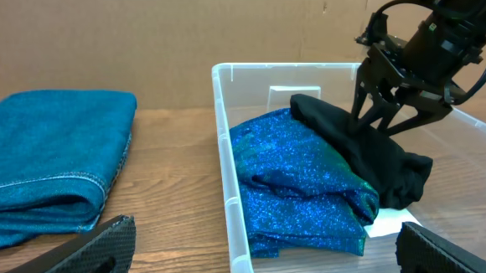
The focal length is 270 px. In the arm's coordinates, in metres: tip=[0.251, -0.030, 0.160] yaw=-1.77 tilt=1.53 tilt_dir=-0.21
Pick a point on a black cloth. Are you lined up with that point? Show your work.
Black cloth: at (374, 159)
Where the gripper would land, going straight down: below the picture
Gap right in the picture ≈ 0.135 m
Gap up in the picture ≈ 0.199 m
Picture right, in the arm's axes = (cos(yaw), sin(yaw)) = (cos(-1.77), sin(-1.77)) = (-0.198, -0.980)
Picture up, in the arm's axes = (-sin(yaw), cos(yaw)) = (0.980, -0.198)
Move = gap right × picture right + gap up × picture up = 0.135 × (-0.198, -0.980) + 0.199 × (0.980, -0.198) = (0.168, -0.172) m
Goal = tip + move = (0.251, -0.030) + (0.168, -0.172) = (0.419, -0.202) m
Distance to move = √(0.168² + (-0.172)²) = 0.240 m
Lined up (within 0.02 m)? 0.240 ≥ 0.02, so no
